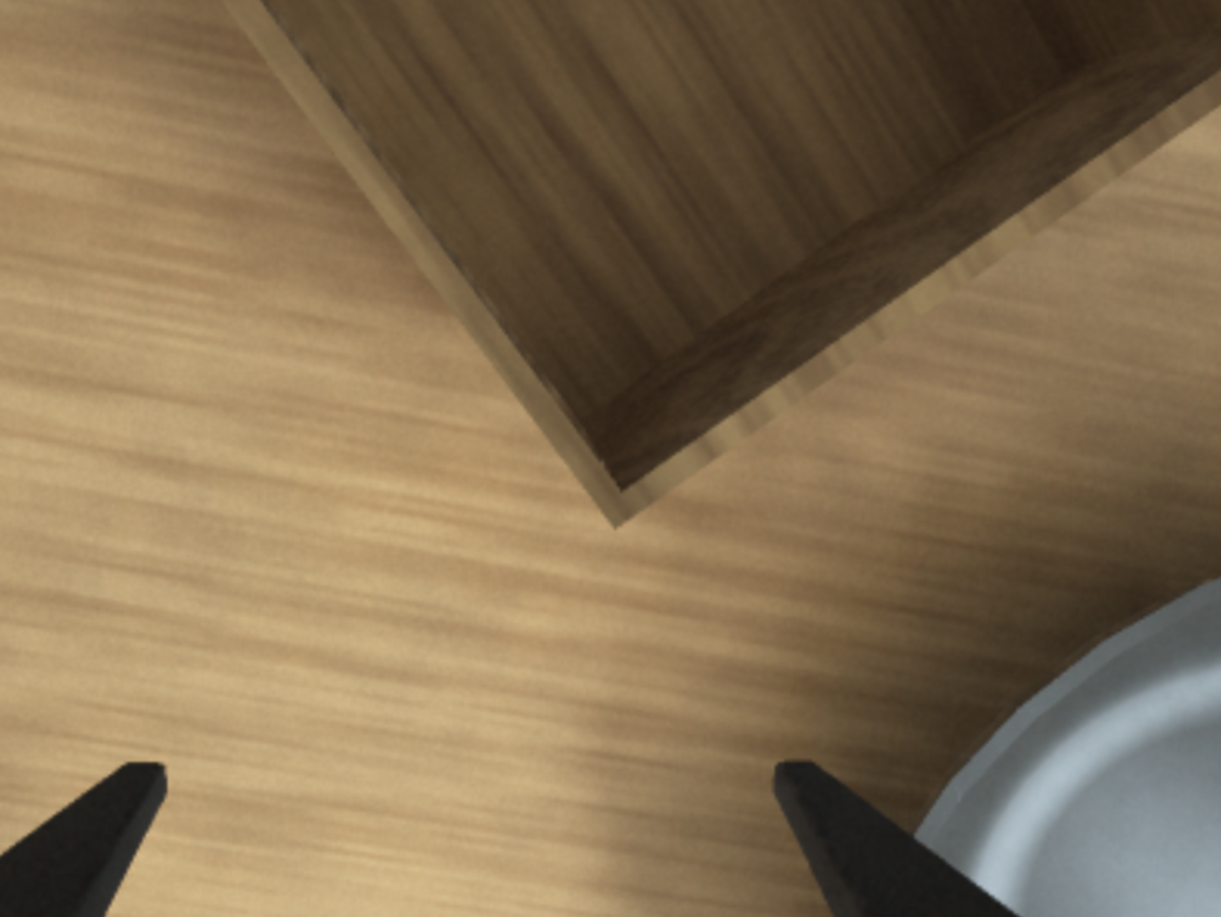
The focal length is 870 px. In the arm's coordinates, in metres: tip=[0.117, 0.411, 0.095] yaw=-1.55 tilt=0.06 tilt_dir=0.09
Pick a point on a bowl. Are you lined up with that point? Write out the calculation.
Bowl: at (1148, 807)
Where the gripper would land: (475, 632)
Offset right in the image ≈ 0.123 m
Offset up in the image ≈ -0.032 m
Image right, in the arm's axes = (cos(yaw), sin(yaw)) = (cos(-1.55), sin(-1.55)) = (0.021, -1.000)
Image up, in the arm's axes = (-sin(yaw), cos(yaw)) = (1.000, 0.021)
Move = offset right × image right + offset up × image up = 0.123 × (0.021, -1.000) + (-0.032) × (1.000, 0.021) = (-0.029, -0.124) m
Goal = tip + move = (0.117, 0.411) + (-0.029, -0.124) = (0.088, 0.287) m
Distance to move = √((-0.029)² + (-0.124)²) = 0.127 m
Lined up (within 0.02 m)? 0.127 ≥ 0.02, so no
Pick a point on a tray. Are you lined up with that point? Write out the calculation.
Tray: at (729, 85)
Where the gripper would land: (475, 632)
Offset right in the image ≈ 0.038 m
Offset up in the image ≈ 0.091 m
Image right, in the arm's axes = (cos(yaw), sin(yaw)) = (cos(-1.55), sin(-1.55)) = (0.021, -1.000)
Image up, in the arm's axes = (-sin(yaw), cos(yaw)) = (1.000, 0.021)
Move = offset right × image right + offset up × image up = 0.038 × (0.021, -1.000) + 0.091 × (1.000, 0.021) = (0.092, -0.036) m
Goal = tip + move = (0.117, 0.411) + (0.092, -0.036) = (0.209, 0.375) m
Distance to move = √(0.092² + (-0.036)²) = 0.099 m
Lined up (within 0.02 m)? 0.099 ≥ 0.02, so no
